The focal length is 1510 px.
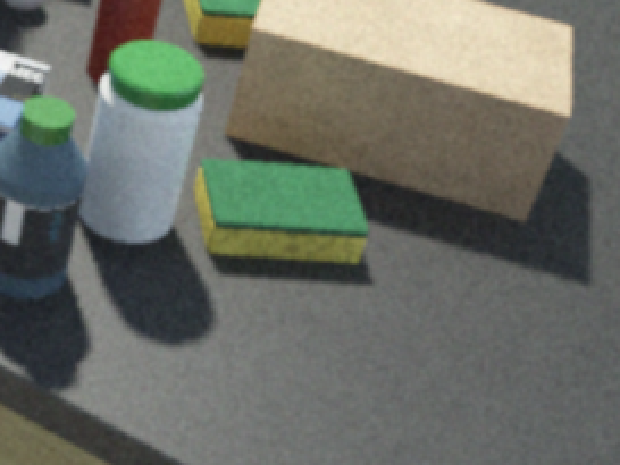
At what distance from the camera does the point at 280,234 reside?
37.81 inches

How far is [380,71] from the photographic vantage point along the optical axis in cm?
101.7

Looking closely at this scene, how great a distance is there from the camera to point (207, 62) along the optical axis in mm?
1132

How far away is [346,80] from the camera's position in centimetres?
102.4

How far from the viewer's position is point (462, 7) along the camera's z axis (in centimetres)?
109.7

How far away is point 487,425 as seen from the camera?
2.973 feet

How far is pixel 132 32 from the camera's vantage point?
1.045m

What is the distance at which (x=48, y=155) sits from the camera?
0.834 metres
